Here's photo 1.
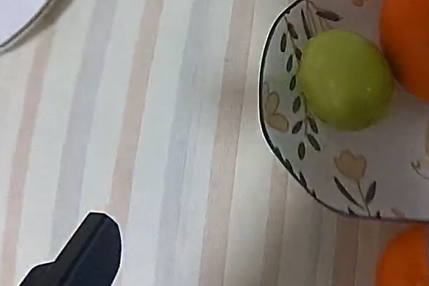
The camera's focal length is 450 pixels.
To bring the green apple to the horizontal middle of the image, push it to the left.
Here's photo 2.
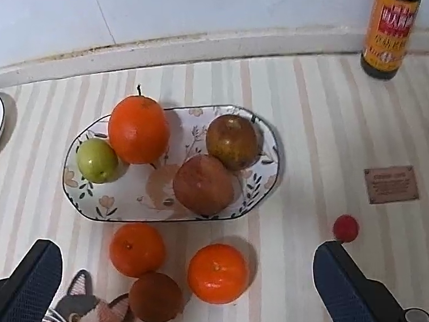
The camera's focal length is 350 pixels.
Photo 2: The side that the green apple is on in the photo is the left.
